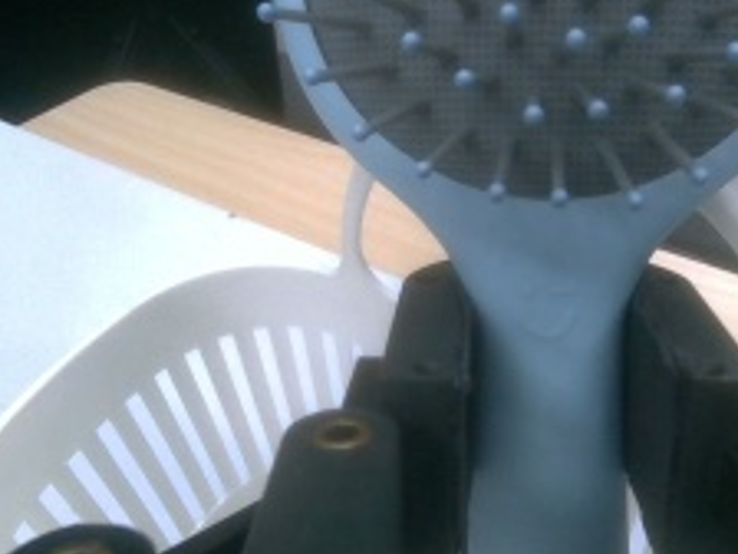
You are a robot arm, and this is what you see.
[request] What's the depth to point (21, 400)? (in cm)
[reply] 14.2 cm
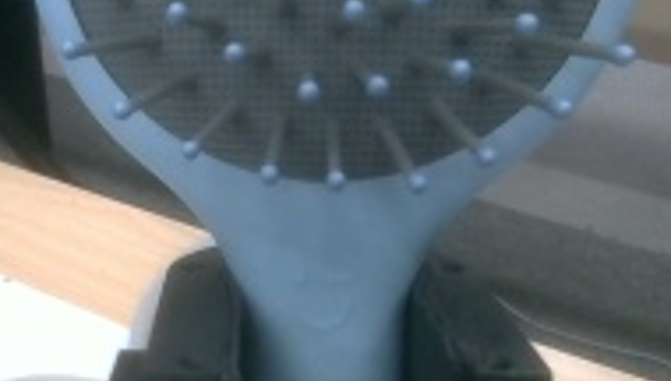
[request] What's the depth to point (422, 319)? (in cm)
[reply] 8.8 cm
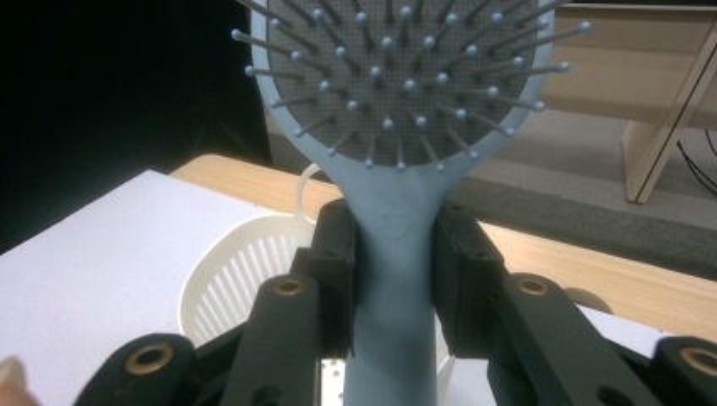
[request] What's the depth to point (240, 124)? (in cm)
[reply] 152.3 cm
